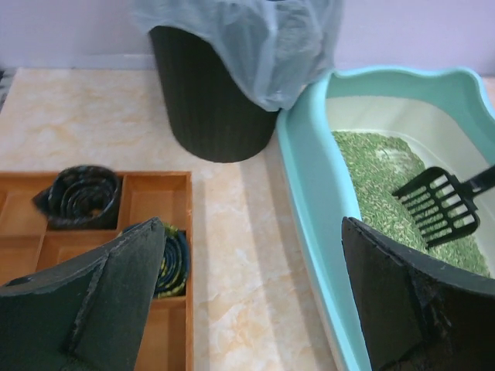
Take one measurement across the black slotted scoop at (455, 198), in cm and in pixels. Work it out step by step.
Actual span ≈ 9.3 cm
Endpoints: (435, 167), (475, 229)
Span in the image = √((475 - 435)² + (229 - 167)²) = 74 px
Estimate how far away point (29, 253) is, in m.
0.374
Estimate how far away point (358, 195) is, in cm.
48.0
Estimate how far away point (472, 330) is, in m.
0.061
